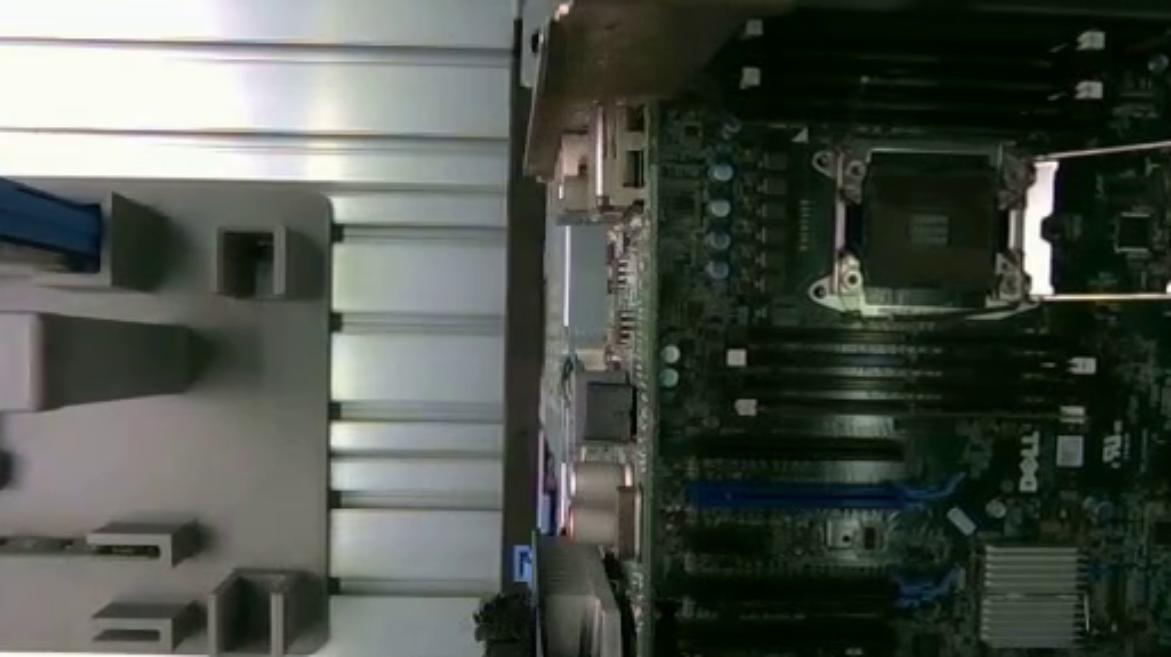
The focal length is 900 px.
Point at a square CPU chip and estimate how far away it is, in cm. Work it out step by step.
Location: (930, 204)
Endpoints: (927, 289), (932, 155)
Size in pixels = sqrt((932 - 927)^2 + (289 - 155)^2) = 134 px
Actual size: about 5.8 cm
Depth = focal length * actual size / size in pixels = 900 * 5.8 / 134 = 39.0 cm
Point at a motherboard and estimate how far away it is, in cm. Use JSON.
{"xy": [934, 254], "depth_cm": 38.4}
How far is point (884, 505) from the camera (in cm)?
38.7
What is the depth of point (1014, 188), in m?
0.38
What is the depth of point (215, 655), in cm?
36.0
